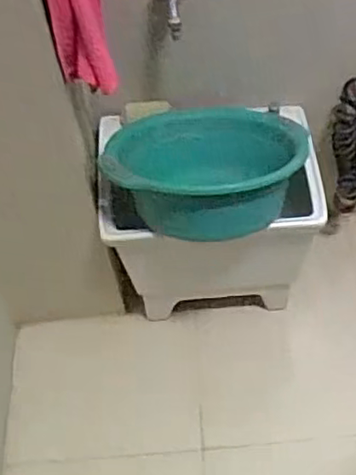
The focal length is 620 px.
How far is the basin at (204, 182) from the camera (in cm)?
106.9
